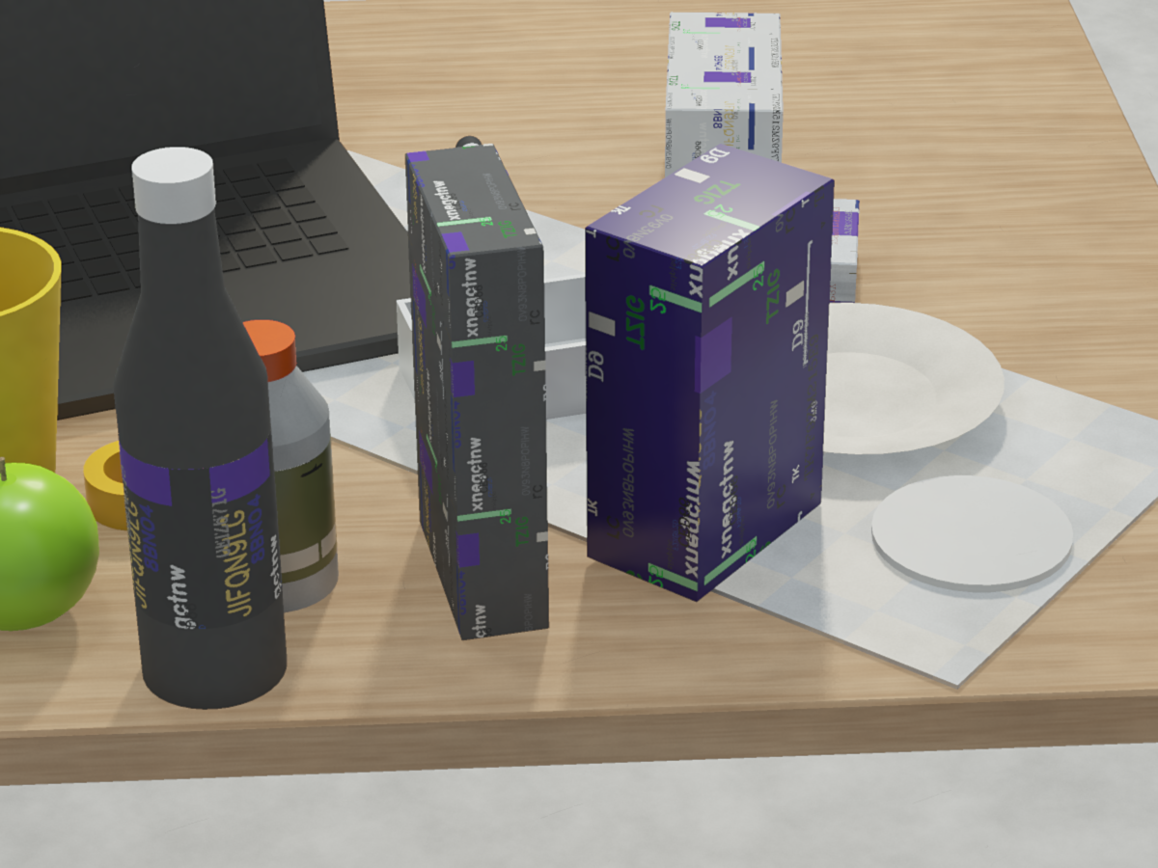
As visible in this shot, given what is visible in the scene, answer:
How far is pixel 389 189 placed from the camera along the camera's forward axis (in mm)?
1629

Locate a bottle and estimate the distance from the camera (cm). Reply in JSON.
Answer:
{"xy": [196, 456], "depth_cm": 117.2}

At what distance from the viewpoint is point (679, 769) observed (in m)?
2.18

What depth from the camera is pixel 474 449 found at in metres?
1.23

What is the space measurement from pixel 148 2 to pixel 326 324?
0.23 m

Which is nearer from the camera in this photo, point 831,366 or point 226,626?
point 226,626

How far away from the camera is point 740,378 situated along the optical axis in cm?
126.2

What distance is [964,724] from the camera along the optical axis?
4.081 feet

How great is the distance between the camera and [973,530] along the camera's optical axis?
1.33 metres

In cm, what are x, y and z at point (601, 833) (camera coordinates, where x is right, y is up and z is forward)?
(1.6, -27.9, 211.9)

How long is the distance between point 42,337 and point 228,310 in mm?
171

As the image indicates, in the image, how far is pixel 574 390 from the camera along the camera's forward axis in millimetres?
1419

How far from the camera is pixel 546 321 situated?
4.828 ft

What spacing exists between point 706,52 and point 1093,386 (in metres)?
0.29

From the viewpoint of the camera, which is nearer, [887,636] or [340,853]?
[887,636]

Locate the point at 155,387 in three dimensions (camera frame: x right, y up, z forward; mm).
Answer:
(-162, 18, 1162)

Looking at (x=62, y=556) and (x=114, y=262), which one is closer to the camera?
(x=62, y=556)

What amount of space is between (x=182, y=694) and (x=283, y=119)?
0.49m
